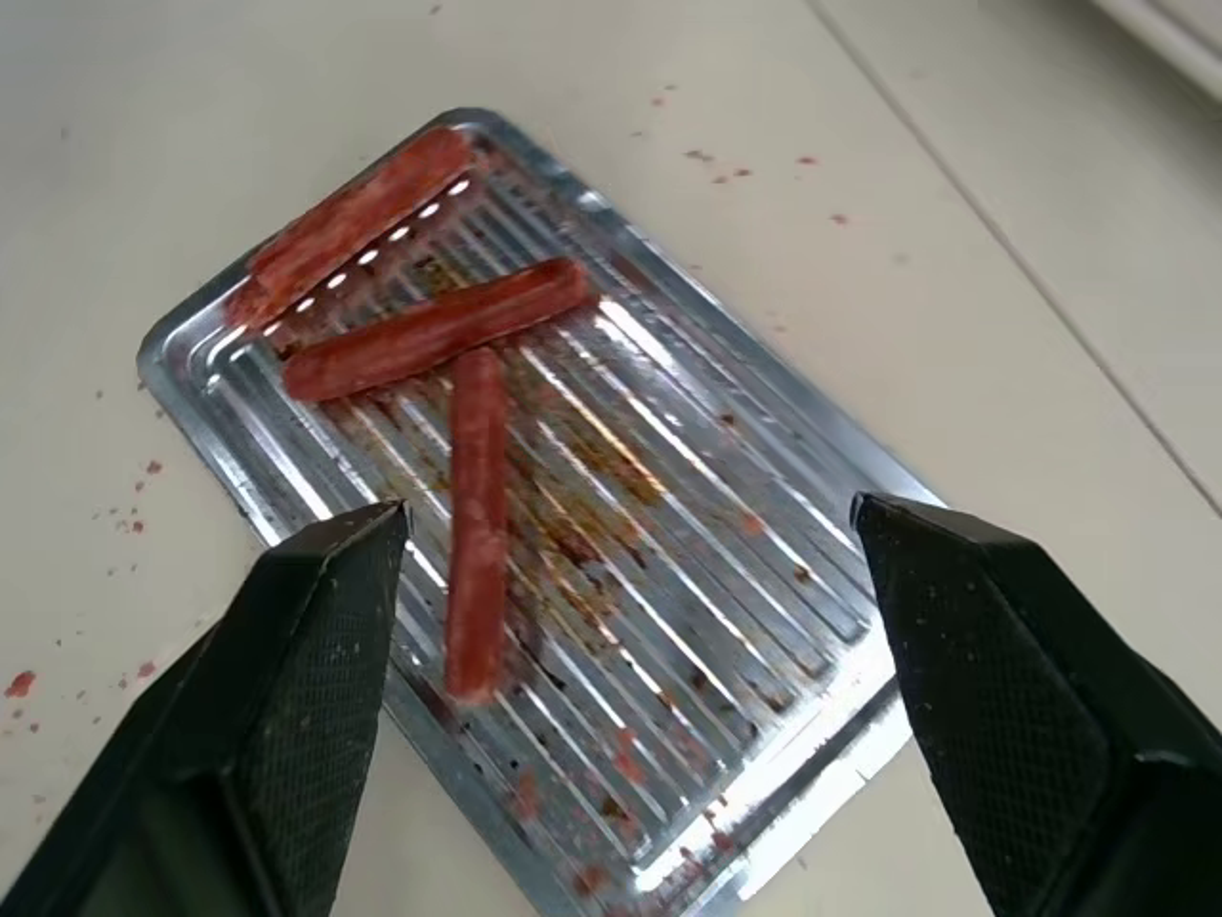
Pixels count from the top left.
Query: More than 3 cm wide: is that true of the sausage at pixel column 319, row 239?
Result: no
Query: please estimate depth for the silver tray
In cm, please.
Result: 19 cm
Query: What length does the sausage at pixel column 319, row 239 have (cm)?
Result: 9 cm
